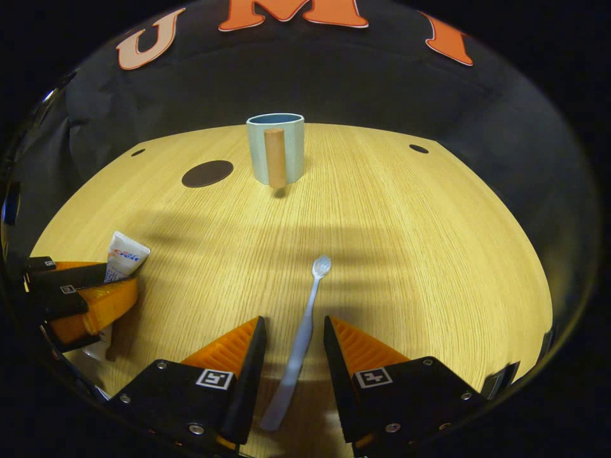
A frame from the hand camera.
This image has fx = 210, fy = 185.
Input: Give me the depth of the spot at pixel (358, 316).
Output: 14.1 cm
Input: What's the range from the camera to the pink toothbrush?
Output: I don't see the pink toothbrush anywhere in the frame.
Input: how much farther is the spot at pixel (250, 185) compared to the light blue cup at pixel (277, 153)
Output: 6.8 cm
